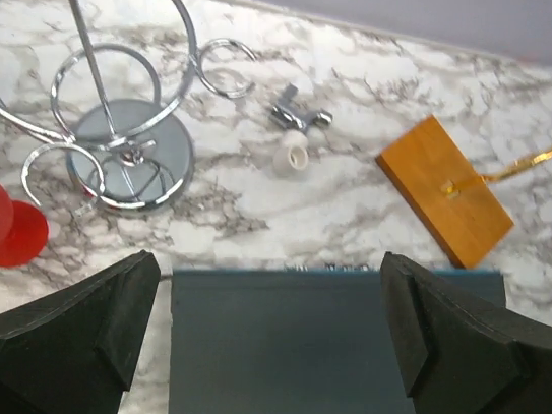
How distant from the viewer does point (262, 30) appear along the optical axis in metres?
0.59

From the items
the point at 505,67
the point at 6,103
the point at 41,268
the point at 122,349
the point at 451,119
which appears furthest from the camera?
the point at 505,67

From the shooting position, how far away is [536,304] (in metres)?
0.60

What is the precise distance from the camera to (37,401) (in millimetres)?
81

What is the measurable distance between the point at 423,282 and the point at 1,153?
1.664 feet

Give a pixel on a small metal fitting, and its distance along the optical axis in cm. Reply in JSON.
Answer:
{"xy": [298, 119], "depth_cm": 54.1}

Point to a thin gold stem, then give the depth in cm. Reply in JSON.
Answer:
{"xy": [540, 157], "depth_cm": 43.2}

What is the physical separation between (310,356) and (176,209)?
0.24m

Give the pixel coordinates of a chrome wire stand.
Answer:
(110,148)

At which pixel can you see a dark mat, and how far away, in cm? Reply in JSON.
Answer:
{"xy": [333, 361], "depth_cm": 45.8}

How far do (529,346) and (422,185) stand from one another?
1.775 ft

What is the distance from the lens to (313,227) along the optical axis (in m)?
0.54

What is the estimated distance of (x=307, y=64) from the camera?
594mm

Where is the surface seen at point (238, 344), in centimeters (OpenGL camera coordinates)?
(-4.1, -15.1, -43.7)

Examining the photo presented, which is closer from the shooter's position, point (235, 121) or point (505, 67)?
point (235, 121)

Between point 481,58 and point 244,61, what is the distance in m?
0.43

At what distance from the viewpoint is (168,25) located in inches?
21.69

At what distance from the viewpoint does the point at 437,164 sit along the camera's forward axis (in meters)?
0.59

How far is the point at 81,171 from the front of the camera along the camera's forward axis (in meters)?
0.46

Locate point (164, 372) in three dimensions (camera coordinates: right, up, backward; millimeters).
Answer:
(-127, -188, -451)

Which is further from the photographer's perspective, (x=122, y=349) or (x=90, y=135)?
(x=90, y=135)
